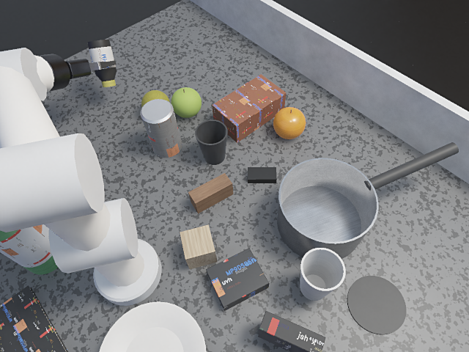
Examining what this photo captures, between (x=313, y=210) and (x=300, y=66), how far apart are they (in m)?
0.41

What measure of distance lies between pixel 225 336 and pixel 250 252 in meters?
0.14

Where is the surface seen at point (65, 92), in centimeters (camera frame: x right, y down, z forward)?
(-43.7, -21.5, 92.5)

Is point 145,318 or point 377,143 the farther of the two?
point 377,143

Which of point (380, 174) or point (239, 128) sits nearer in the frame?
point (380, 174)

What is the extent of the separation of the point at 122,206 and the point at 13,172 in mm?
171

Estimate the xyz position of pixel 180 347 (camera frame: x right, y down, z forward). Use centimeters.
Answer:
(-8.8, 28.0, 58.2)

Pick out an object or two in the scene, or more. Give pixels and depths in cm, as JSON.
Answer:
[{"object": "block", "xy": [211, 193], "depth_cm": 69.5}, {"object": "box", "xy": [289, 334], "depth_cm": 52.6}]

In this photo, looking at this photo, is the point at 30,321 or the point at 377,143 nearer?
the point at 30,321

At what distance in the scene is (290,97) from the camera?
34.87 inches

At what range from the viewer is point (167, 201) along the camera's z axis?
2.419 ft

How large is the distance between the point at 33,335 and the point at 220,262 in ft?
1.09

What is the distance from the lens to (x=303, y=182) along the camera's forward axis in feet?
2.37

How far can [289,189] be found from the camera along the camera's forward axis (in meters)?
0.71

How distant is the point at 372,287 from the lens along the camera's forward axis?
2.046 feet

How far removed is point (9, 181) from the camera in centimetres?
33.6

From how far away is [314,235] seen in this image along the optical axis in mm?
680

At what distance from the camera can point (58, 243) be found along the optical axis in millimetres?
464
